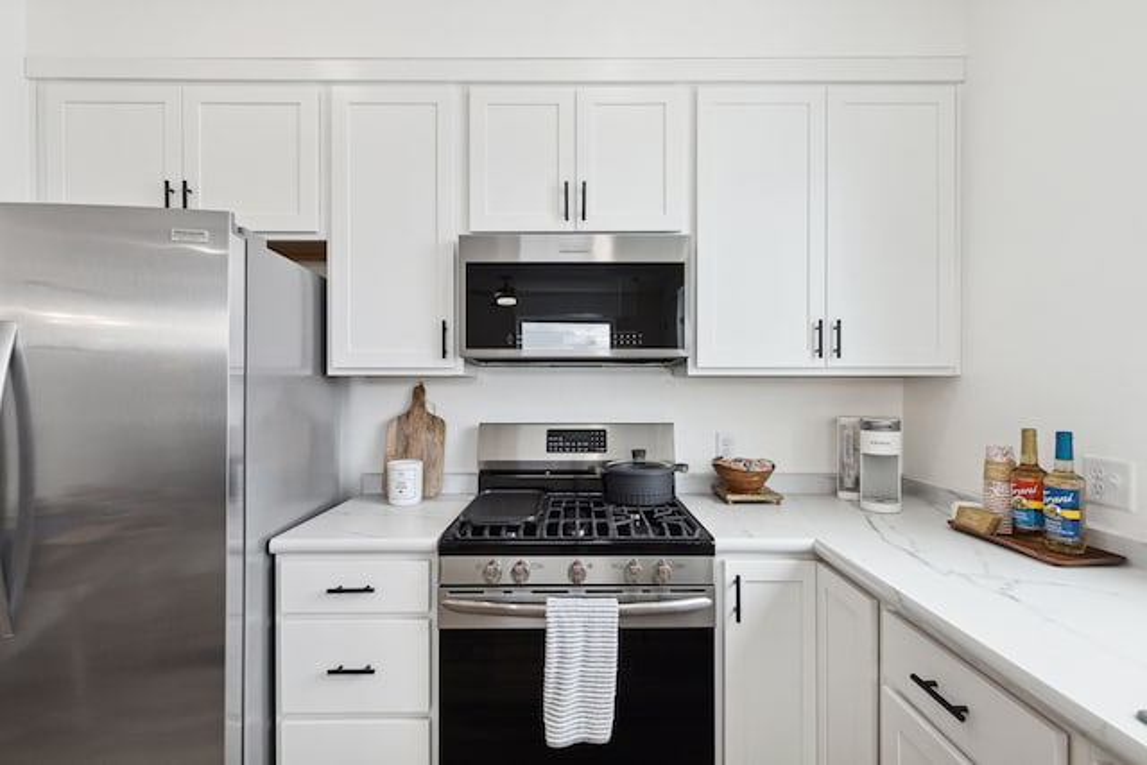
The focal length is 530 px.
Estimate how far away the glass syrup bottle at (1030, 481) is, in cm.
142.9
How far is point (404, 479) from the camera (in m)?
1.95
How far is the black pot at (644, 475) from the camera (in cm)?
189.1
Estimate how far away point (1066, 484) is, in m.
1.33
